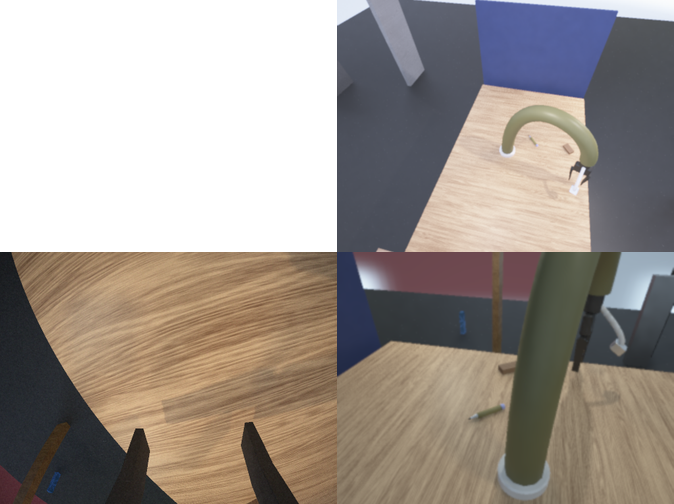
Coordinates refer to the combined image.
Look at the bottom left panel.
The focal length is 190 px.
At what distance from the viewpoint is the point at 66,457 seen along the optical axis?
1778 mm

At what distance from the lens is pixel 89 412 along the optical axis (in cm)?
136.8

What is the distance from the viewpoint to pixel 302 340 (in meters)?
0.090

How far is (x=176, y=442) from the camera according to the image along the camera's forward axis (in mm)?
139

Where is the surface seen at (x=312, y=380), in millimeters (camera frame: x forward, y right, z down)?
(102, 95, 2)

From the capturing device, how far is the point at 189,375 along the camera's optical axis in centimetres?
10.9

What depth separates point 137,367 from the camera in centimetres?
10.9

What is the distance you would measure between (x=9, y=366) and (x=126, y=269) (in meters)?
1.768

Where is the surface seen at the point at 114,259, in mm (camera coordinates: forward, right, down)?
(80, -28, -58)

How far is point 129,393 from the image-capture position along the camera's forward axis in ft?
0.392

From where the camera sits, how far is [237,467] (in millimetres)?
152

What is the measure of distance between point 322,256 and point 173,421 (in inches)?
5.45

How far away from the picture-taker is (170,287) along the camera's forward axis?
8.5cm

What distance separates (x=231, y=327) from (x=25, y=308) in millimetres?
1411

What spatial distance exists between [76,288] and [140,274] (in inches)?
1.46

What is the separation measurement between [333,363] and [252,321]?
0.225 feet

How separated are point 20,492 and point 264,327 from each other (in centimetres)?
155.8

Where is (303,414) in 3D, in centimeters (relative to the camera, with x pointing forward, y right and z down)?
(11.6, 9.9, 2.8)
